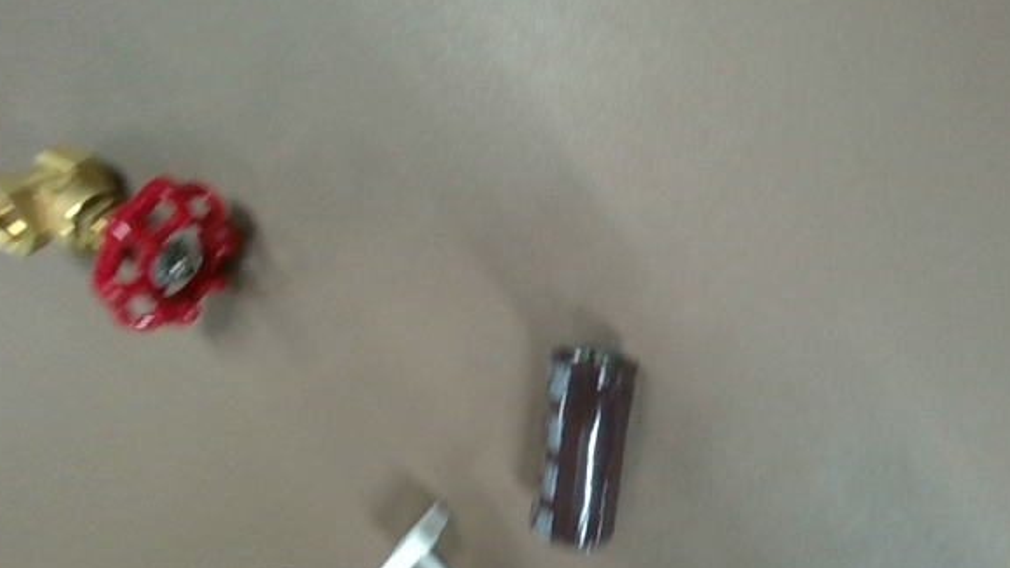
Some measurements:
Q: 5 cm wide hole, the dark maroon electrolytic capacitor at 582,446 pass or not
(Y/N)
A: Y.
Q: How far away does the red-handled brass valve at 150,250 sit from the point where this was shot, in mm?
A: Approximately 201 mm.
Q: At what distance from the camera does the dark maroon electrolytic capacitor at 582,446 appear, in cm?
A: About 21.4 cm from the camera.
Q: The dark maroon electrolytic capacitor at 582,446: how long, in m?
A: It's 0.065 m long.
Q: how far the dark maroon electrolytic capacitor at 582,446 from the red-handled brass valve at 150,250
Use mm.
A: Straight line: 144 mm.
